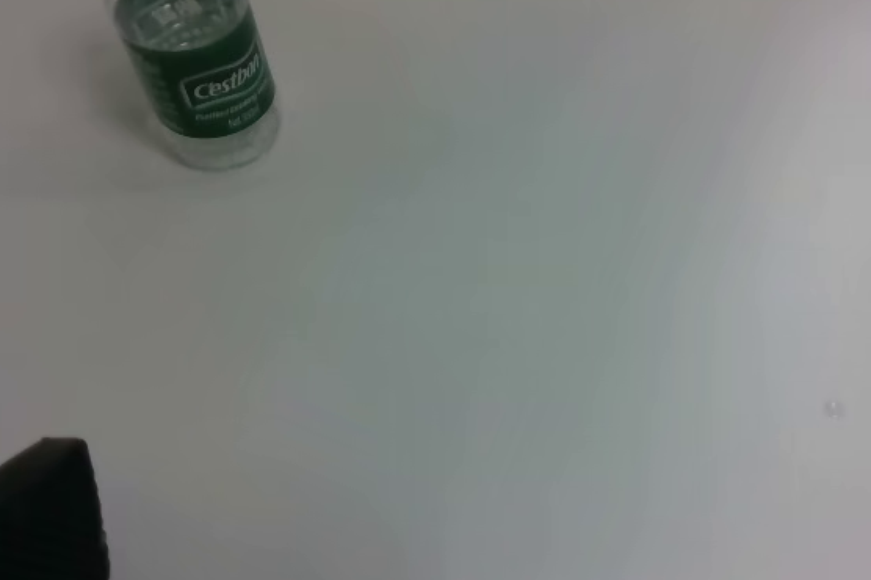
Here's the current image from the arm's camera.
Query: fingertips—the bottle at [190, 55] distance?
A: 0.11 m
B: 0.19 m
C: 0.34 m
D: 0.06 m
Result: C
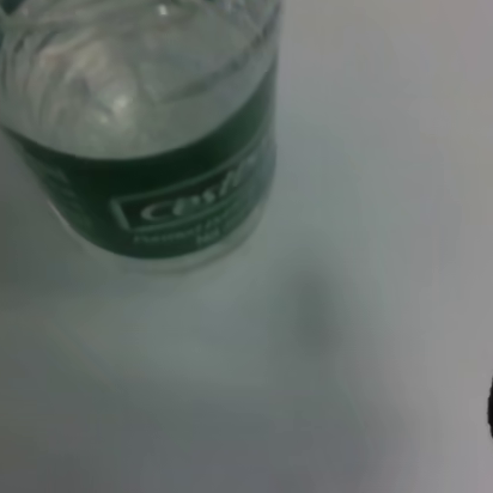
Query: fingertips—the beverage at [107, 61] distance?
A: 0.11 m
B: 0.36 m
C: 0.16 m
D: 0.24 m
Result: A
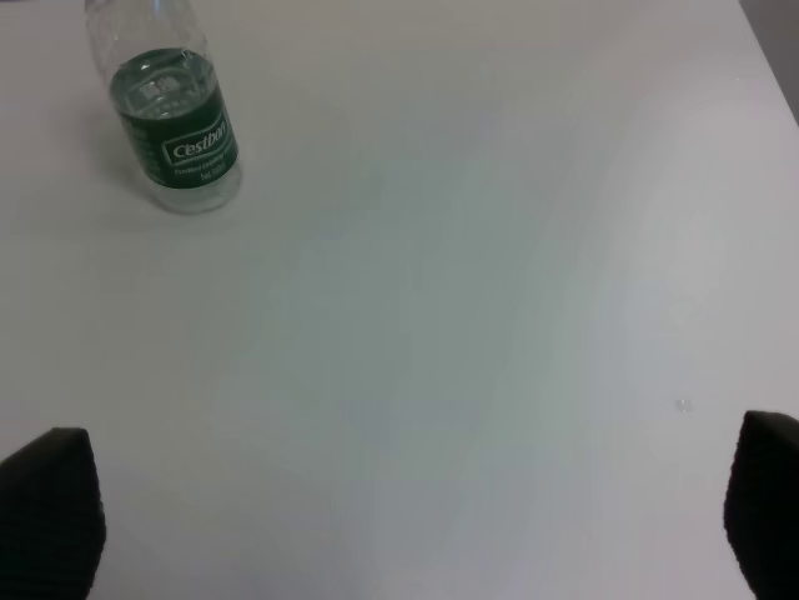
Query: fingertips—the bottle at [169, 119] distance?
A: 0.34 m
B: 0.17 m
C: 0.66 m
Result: A
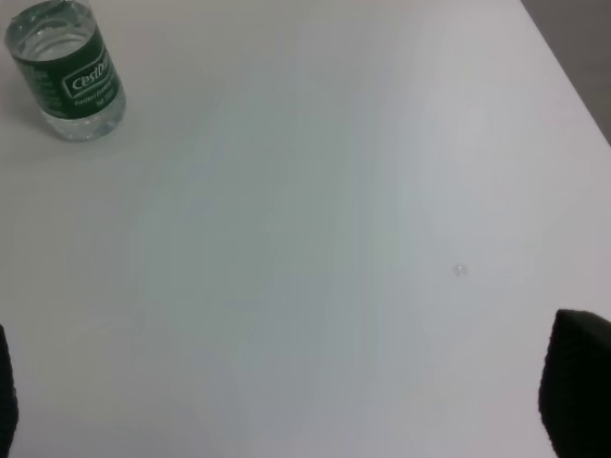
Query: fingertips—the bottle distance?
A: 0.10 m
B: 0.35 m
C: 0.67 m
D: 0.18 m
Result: B
